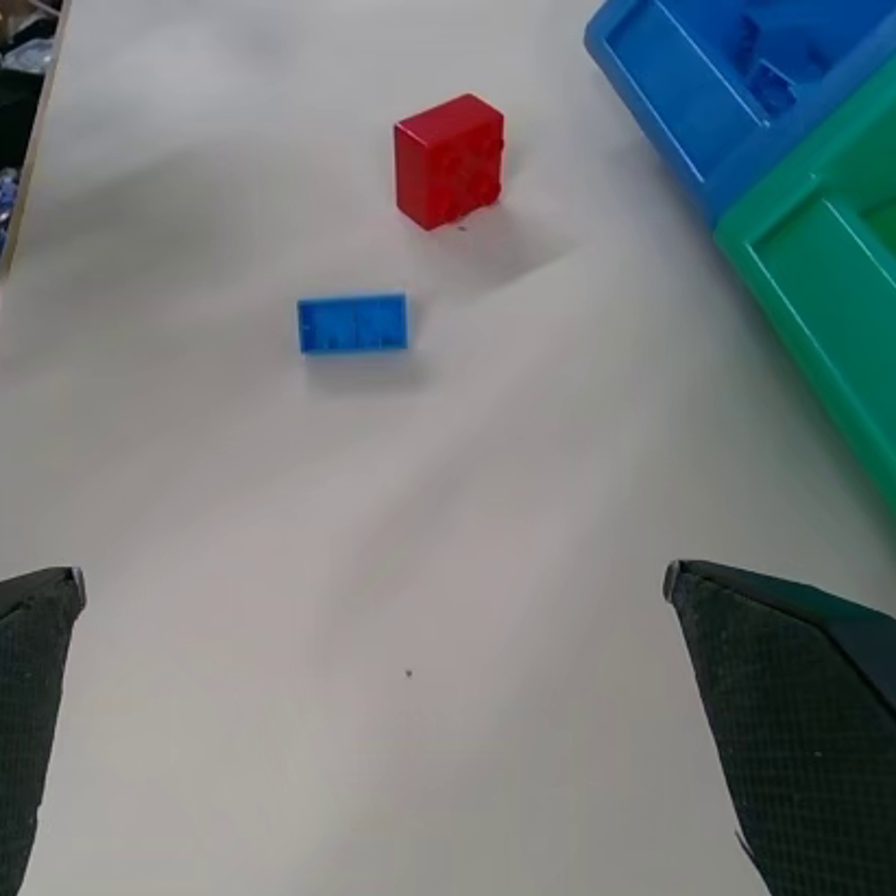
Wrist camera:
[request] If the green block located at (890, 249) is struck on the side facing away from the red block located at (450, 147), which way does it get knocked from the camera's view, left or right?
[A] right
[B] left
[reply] [B] left
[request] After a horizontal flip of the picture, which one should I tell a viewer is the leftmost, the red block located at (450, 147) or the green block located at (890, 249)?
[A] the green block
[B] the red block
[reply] [A] the green block
